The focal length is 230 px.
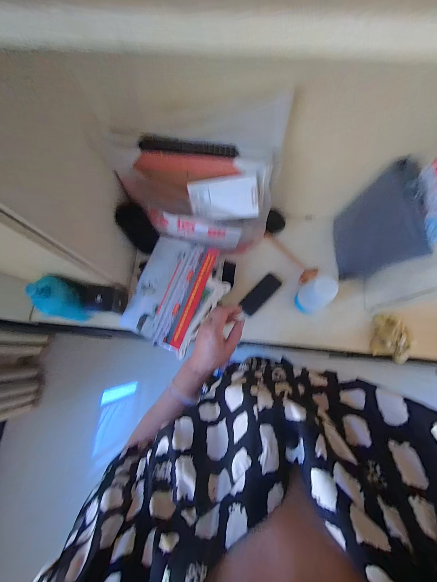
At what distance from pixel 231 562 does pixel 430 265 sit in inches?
23.91

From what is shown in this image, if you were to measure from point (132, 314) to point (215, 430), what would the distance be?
536 mm

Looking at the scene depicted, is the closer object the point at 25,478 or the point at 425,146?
the point at 425,146

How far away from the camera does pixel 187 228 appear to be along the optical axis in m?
0.627

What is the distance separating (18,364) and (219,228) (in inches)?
44.07

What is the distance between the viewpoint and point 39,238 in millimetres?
432

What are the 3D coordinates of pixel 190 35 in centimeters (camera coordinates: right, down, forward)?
(-1.6, -14.6, 13.1)

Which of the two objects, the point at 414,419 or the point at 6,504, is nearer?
the point at 414,419

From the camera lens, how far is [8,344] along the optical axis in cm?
90.9

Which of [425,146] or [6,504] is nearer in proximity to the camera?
[425,146]

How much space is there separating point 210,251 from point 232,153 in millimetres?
252

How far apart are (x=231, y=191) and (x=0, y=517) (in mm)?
1970

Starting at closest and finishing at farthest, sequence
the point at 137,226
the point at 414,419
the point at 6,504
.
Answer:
1. the point at 414,419
2. the point at 137,226
3. the point at 6,504

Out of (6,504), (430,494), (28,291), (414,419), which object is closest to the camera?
(430,494)

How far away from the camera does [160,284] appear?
26.61 inches

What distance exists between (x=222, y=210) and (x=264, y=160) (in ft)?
0.473

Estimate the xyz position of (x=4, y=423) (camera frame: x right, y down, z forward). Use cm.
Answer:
(-109.9, 67.9, 117.9)

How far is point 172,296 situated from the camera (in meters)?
0.654

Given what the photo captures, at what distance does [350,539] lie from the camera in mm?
128

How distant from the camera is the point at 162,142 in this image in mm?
536

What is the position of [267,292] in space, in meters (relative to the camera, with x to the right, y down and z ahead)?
(0.150, 0.005, 0.708)

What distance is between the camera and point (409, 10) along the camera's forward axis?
32.1 centimetres

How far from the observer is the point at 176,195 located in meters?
0.603
